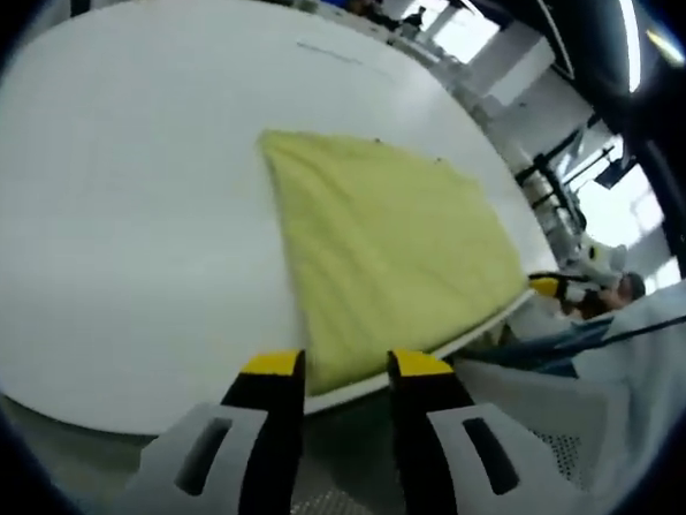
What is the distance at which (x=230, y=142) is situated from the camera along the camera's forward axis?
0.564 ft

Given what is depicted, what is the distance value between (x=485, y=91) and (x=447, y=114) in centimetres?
391.2

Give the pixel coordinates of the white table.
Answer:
(127, 209)

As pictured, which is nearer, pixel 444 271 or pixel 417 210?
pixel 444 271

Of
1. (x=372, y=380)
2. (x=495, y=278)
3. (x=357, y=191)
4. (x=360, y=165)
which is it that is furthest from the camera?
(x=495, y=278)

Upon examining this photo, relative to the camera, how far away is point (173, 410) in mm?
83

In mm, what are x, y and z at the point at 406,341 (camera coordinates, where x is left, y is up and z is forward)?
(-46, -61, 165)

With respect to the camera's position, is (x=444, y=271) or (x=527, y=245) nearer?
(x=444, y=271)

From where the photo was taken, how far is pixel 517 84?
259.2 centimetres

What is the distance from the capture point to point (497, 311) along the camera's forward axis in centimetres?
24.4

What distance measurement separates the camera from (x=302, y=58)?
0.32 meters

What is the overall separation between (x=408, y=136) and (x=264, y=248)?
29.7 centimetres

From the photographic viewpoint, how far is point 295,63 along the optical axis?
296 mm

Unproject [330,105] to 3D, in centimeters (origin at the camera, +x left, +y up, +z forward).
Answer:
(1.6, 19.5, 27.1)

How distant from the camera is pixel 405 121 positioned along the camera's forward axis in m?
0.36

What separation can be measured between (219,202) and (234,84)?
6.93 inches

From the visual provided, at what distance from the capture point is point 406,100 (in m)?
0.43

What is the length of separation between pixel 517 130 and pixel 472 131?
4491mm

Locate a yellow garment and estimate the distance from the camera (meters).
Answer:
(391, 255), 0.197 meters
